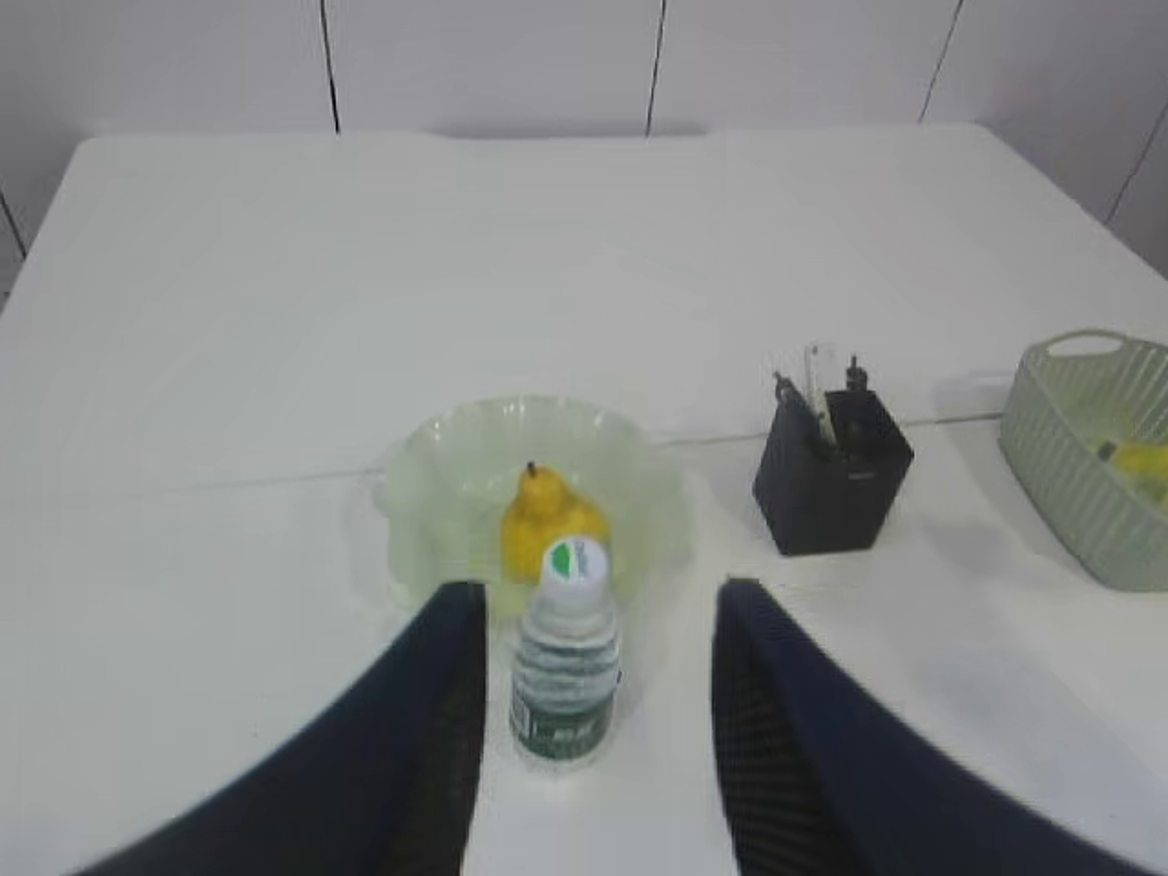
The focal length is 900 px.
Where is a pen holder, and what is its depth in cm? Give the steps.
Location: (825, 493)
Edge pixels: (814, 553), (851, 390)
Size in pixels = sqrt((851 - 814)^2 + (553 - 390)^2) = 167 px
True size ≈ 12.4 cm
Depth = focal length * true size / size in pixels = 900 * 12.4 / 167 = 66.8 cm
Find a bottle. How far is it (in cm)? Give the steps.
Location: (566, 674)
Edge pixels: (516, 648), (620, 654)
Size in pixels = sqrt((620 - 516)^2 + (654 - 648)^2) = 104 px
True size ≈ 5.4 cm
Depth = focal length * true size / size in pixels = 900 * 5.4 / 104 = 46.7 cm
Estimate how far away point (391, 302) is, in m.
0.874
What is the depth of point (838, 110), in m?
1.233
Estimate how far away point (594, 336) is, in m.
0.855
